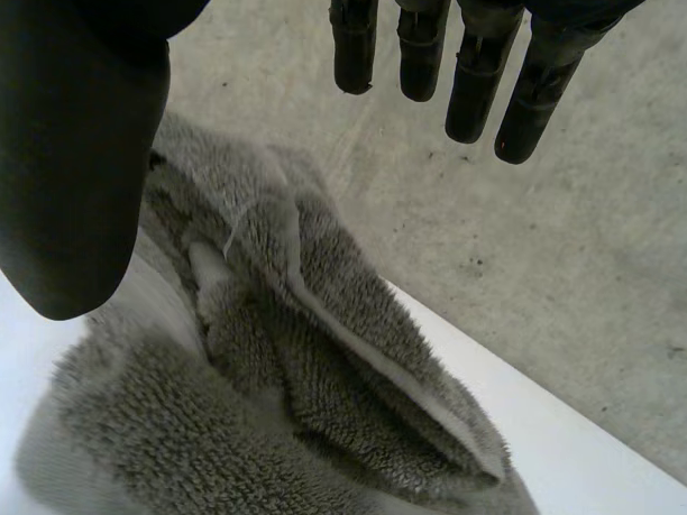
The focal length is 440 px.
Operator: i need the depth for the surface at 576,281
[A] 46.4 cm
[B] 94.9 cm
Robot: [A] 46.4 cm
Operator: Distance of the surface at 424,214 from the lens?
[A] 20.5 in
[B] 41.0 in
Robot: [A] 20.5 in
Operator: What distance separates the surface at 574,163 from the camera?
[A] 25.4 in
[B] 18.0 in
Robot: [B] 18.0 in
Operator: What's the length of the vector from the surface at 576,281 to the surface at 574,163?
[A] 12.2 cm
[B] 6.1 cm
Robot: [A] 12.2 cm
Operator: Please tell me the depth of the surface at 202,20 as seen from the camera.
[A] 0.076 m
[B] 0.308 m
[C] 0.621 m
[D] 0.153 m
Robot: [C] 0.621 m
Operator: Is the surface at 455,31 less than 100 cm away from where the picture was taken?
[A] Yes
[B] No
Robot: [A] Yes
